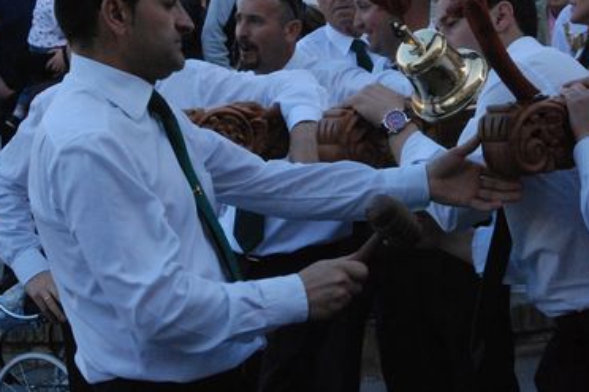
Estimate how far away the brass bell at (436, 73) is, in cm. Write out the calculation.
Opposite edges: (433, 27), (433, 123)
Real size ≈ 27.5 cm
Size in the image = 123 - 27 = 96 px
Focal length ≈ 1560 px
Distance = focal length * real size / size in the image = 1560 * 27.5 / 96 = 446.9 cm
